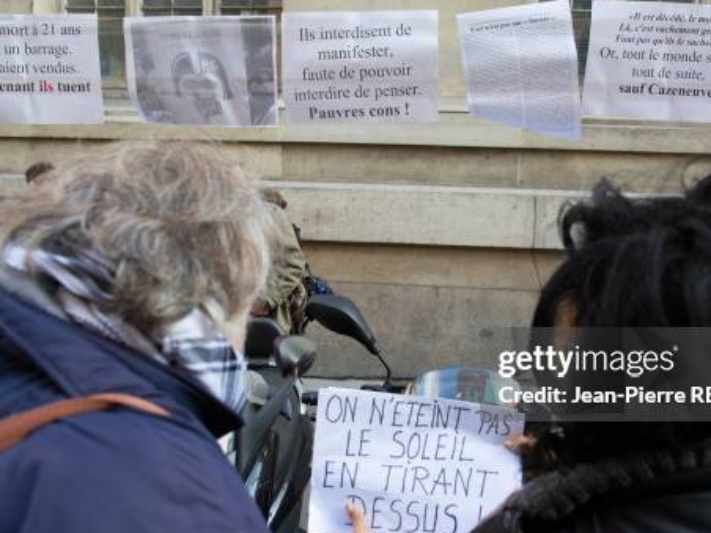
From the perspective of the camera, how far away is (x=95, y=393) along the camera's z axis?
0.92m

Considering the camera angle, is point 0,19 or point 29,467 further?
point 0,19

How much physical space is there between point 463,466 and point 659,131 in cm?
513

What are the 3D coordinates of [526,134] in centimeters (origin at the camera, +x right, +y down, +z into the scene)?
(135, -104, 615)

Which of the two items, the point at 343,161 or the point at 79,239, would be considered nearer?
the point at 79,239

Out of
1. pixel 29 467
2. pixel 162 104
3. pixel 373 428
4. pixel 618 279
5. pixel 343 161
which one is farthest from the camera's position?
pixel 343 161

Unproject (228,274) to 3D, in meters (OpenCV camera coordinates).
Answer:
(-0.18, 0.01, 1.10)

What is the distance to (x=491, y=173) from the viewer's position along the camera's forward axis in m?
6.27

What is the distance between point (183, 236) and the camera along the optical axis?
106 centimetres

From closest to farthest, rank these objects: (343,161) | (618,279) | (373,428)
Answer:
(618,279), (373,428), (343,161)

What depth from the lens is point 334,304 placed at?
2580 mm

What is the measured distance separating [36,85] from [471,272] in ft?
12.2

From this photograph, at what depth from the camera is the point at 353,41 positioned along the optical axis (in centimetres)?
322

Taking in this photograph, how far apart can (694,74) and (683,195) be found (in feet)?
7.23

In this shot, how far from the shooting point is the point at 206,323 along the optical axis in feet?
3.49

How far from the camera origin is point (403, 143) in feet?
20.7

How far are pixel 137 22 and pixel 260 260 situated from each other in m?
2.70

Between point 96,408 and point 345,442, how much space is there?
832 millimetres

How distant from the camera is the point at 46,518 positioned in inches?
33.0

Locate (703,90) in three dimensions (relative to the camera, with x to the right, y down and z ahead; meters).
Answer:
(1.39, -0.70, 3.07)

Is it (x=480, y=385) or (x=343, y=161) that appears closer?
(x=480, y=385)

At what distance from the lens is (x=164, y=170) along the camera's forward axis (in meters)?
1.14

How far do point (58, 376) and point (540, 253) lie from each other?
5490 millimetres
